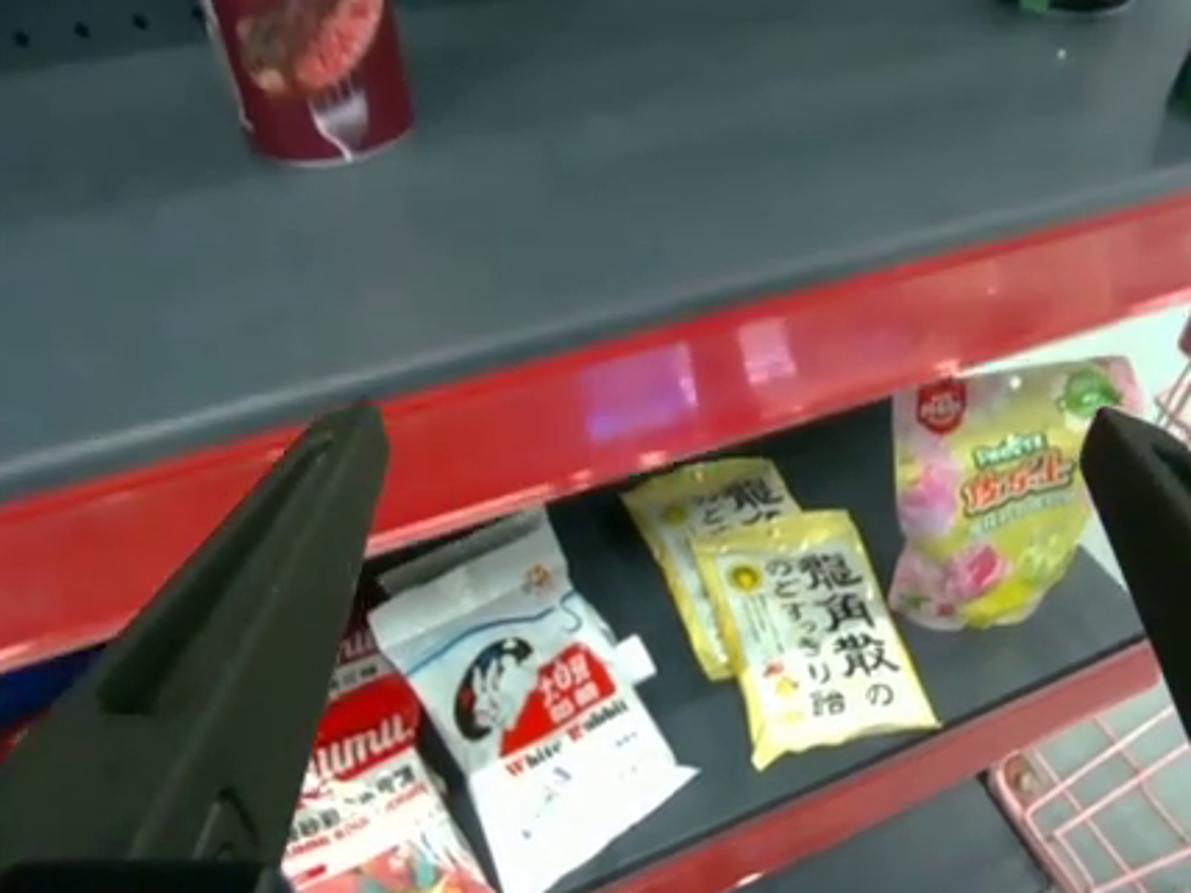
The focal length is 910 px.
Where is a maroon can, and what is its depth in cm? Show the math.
Position in the image: (304, 59)
Opposite edges: (229, 69), (398, 38)
Span in the image = √((398 - 229)² + (69 - 38)²) = 172 px
Actual span ≈ 6.0 cm
Depth = focal length · actual span / span in the image = 910 · 6.0 / 172 = 31.7 cm
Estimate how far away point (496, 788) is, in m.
0.560
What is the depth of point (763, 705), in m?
0.608
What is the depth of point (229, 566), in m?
0.095
